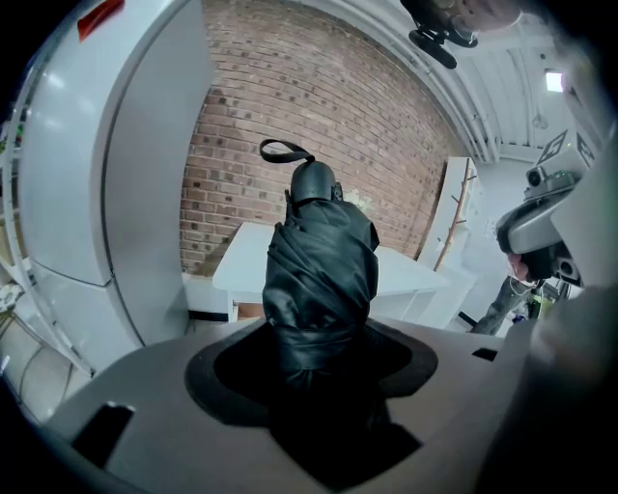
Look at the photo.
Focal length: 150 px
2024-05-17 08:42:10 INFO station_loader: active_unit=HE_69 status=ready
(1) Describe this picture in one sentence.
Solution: A folded black umbrella with a wrist strap is seen close up through a wide-angle camera, with a white table, a brick wall and a tall pale cabinet or fridge behind it.
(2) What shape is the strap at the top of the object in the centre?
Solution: A narrow loop
(3) Say which is more distant from the camera: the umbrella seen at <320, 274> or the rounded handle seen at <314, 183>.
Solution: the rounded handle
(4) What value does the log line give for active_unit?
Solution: The log line gives active_unit as HE_69.
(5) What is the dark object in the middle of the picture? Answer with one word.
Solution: Umbrella
